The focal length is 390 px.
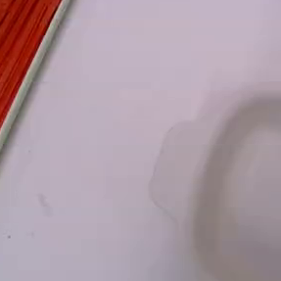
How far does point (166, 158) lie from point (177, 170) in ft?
0.034

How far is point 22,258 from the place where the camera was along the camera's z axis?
0.928 ft

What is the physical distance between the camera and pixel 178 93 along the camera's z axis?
0.960ft

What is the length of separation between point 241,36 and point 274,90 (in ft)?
0.256

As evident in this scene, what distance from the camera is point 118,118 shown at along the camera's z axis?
0.298m

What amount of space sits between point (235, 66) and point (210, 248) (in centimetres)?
13.6

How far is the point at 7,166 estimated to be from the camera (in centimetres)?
30.6

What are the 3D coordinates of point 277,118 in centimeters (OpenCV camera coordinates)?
(9.3, -1.5, 25.3)

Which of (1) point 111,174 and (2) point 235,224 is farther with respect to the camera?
(1) point 111,174

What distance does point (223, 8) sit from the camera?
0.306 metres

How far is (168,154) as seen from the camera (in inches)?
9.31

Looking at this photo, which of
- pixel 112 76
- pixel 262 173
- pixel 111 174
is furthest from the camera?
pixel 112 76

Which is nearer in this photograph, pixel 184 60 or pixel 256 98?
pixel 256 98

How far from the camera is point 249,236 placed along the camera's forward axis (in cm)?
25.1

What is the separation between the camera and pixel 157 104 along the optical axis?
0.294 m

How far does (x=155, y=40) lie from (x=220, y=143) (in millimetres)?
116

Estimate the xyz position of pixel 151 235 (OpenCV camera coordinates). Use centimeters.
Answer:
(0.8, 6.5, 26.7)

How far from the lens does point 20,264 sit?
11.10 inches

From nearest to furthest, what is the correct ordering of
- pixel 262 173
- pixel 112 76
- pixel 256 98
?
pixel 256 98 → pixel 262 173 → pixel 112 76

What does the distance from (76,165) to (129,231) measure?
63 millimetres

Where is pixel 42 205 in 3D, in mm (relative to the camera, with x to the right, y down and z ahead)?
(-71, 47, 291)

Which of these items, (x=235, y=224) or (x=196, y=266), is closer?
(x=196, y=266)

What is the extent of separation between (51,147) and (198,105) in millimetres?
117
